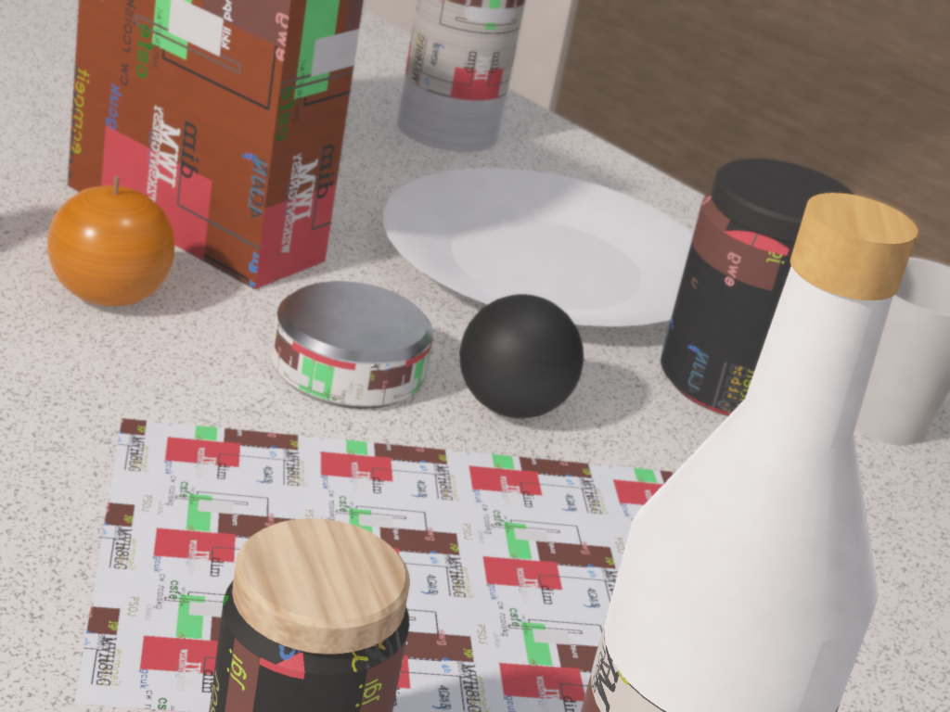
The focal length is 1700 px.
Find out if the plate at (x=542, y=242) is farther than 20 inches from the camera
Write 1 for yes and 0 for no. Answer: 1
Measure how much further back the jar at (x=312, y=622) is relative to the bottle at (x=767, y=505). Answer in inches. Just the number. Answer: 3.9
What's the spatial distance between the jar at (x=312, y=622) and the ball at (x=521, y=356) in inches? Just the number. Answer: 12.8
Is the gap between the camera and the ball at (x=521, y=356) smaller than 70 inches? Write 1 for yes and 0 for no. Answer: 1
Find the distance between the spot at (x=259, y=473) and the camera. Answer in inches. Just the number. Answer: 32.7
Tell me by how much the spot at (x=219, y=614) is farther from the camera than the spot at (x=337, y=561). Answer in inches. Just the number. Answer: 5.2
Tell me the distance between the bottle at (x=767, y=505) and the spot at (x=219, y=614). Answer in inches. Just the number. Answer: 13.0
